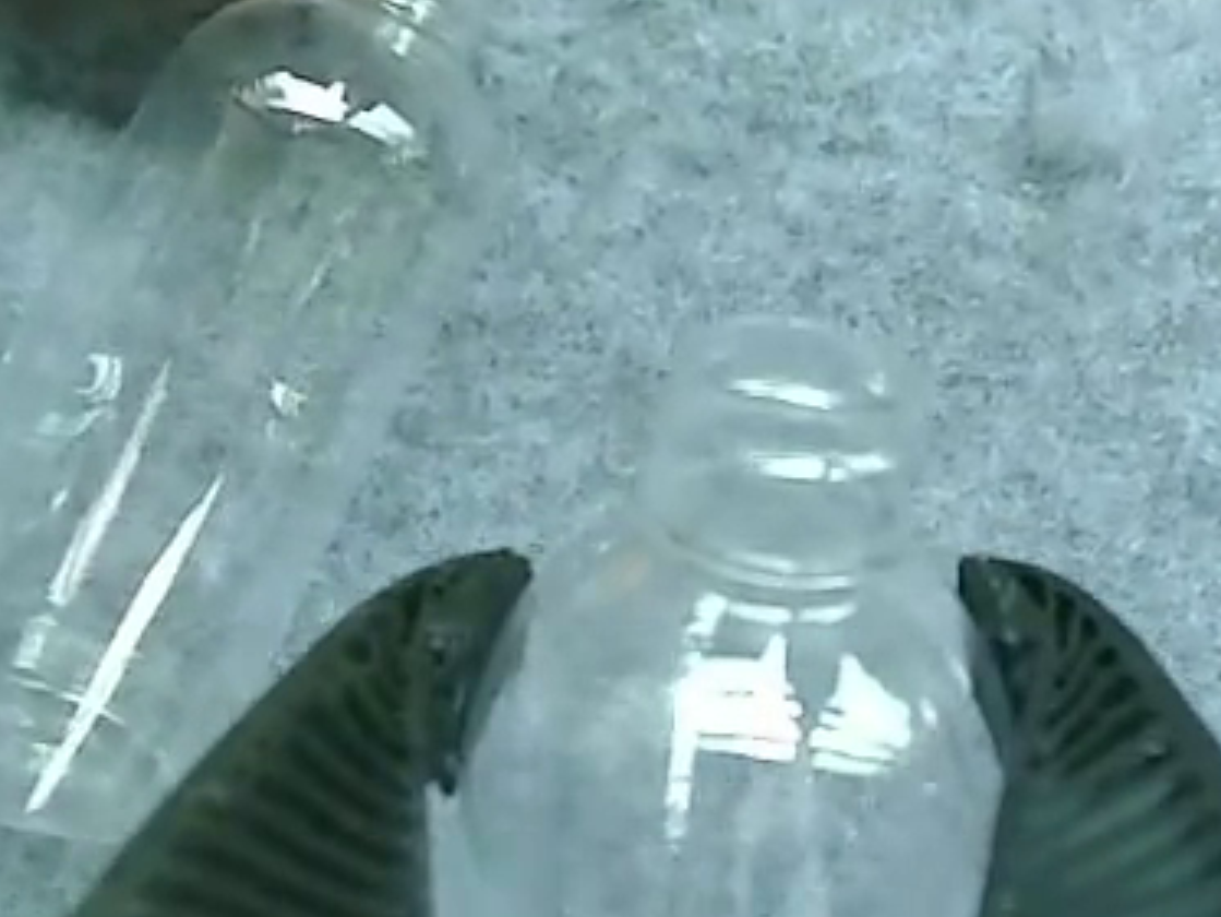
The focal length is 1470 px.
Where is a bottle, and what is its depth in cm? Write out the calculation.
Position in the image: (86, 604)
Edge pixels: (41, 287), (367, 455)
Size in pixels = sqrt((367 - 41)^2 + (455 - 287)^2) = 367 px
Real size: about 4.5 cm
Distance = focal length * real size / size in pixels = 1470 * 4.5 / 367 = 18.0 cm
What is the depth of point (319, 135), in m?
0.19
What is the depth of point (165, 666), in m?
0.19
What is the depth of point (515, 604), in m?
0.12
